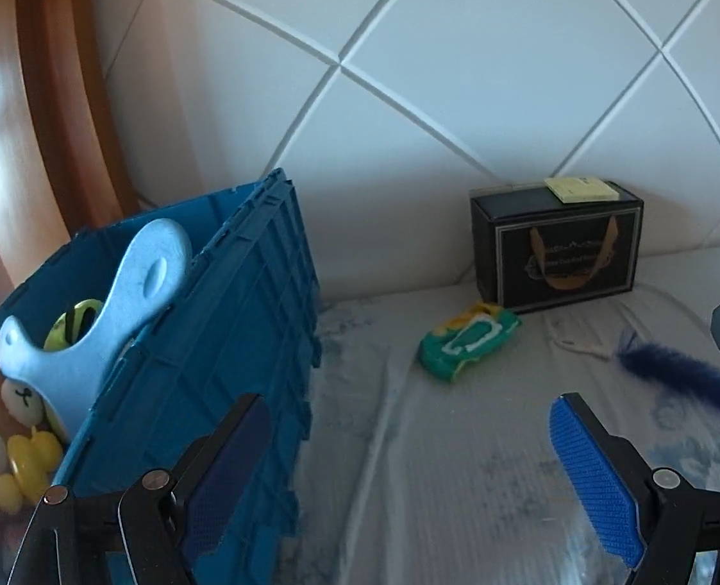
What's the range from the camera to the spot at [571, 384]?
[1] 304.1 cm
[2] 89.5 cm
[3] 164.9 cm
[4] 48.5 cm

[4]

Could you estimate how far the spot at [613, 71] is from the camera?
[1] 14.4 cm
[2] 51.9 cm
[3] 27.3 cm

[2]

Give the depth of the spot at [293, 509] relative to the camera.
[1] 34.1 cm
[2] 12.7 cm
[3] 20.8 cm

[1]

